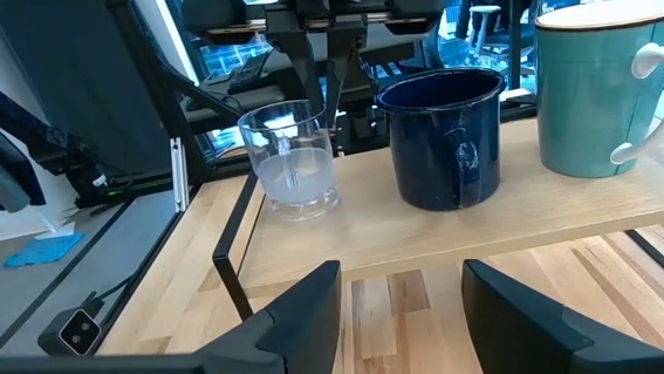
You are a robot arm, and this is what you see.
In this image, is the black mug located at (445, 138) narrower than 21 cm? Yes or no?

Yes.

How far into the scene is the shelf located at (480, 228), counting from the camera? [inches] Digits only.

11.3

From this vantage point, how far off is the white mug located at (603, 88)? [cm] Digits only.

26.6

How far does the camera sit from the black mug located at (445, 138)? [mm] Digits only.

268

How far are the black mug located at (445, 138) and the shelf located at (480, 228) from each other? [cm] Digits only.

7.3

